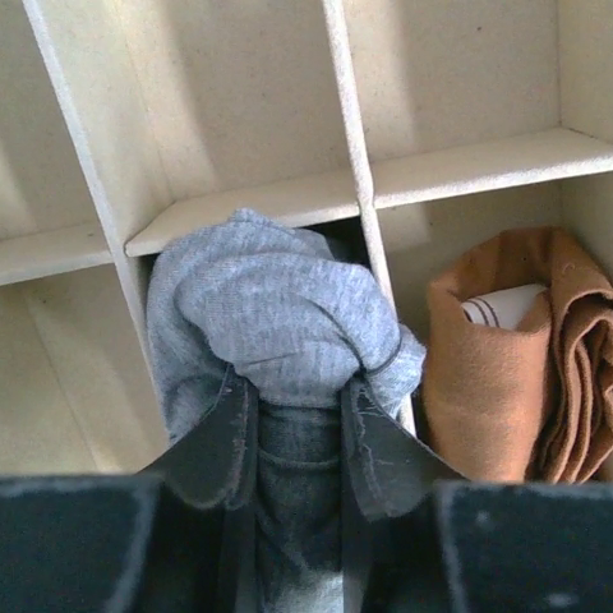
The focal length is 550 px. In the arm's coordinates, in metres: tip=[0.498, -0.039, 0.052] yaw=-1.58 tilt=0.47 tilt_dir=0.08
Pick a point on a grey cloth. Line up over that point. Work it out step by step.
Grey cloth: at (276, 312)
Going straight down, the gripper lands at: (309, 377)
Gap right in the picture ≈ -0.006 m
Gap up in the picture ≈ 0.029 m
Picture right, in the arm's axes = (cos(yaw), sin(yaw)) = (cos(-1.58), sin(-1.58)) = (-0.009, -1.000)
Picture up, in the arm's axes = (-sin(yaw), cos(yaw)) = (1.000, -0.009)
Move = gap right * picture right + gap up * picture up = -0.006 * (-0.009, -1.000) + 0.029 * (1.000, -0.009) = (0.029, 0.006) m
New position = tip + move = (0.498, -0.039) + (0.029, 0.006) = (0.527, -0.033) m
Length of the move = sqrt(0.029^2 + 0.006^2) = 0.030 m
Already lined up (within 0.02 m)? 0.030 >= 0.02, so no
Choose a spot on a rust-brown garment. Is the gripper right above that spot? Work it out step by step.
Rust-brown garment: at (528, 383)
Going straight down, the gripper lands at: (309, 377)
Gap right in the picture ≈ 0.052 m
Gap up in the picture ≈ 0.008 m
Picture right, in the arm's axes = (cos(yaw), sin(yaw)) = (cos(-1.58), sin(-1.58)) = (-0.009, -1.000)
Picture up, in the arm's axes = (-sin(yaw), cos(yaw)) = (1.000, -0.009)
Move = gap right * picture right + gap up * picture up = 0.052 * (-0.009, -1.000) + 0.008 * (1.000, -0.009) = (0.008, -0.052) m
New position = tip + move = (0.498, -0.039) + (0.008, -0.052) = (0.506, -0.091) m
Length of the move = sqrt(0.008^2 + (-0.052)^2) = 0.053 m
Lined up (within 0.02 m)? 0.053 >= 0.02, so no
